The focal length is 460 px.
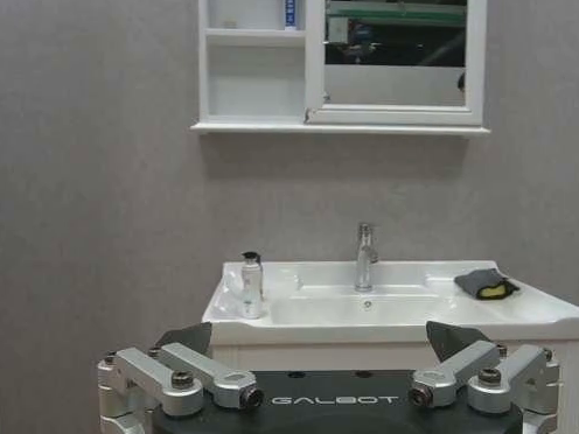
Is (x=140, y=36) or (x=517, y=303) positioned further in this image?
(x=140, y=36)

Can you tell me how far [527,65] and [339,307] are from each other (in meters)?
0.879

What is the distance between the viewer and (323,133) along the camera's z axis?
1.305 metres

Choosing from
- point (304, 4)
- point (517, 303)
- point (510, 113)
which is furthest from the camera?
point (510, 113)

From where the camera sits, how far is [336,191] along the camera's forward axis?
1323mm

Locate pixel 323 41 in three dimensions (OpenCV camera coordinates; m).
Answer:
(0.089, -0.451, 1.186)

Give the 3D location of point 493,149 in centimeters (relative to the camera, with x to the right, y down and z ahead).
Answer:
(59.5, -19.6, 133.4)

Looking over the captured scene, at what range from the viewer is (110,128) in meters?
1.274

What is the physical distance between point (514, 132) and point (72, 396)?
1506mm

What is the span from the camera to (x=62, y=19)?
4.073 ft

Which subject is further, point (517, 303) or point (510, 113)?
point (510, 113)

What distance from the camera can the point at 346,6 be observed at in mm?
1197

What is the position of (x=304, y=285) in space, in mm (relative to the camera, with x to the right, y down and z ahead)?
(42, 194, 1307)

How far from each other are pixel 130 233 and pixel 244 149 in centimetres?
40.1

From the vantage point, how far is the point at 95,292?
131.5 cm

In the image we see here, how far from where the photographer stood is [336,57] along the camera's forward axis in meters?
1.213

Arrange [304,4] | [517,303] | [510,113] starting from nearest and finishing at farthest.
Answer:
[517,303], [304,4], [510,113]

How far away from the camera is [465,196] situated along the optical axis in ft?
4.407

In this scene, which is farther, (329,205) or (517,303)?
(329,205)

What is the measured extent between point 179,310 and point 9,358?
0.508m

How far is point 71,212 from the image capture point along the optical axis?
1.291m

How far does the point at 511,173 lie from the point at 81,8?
1291mm

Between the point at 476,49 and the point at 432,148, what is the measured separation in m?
0.283
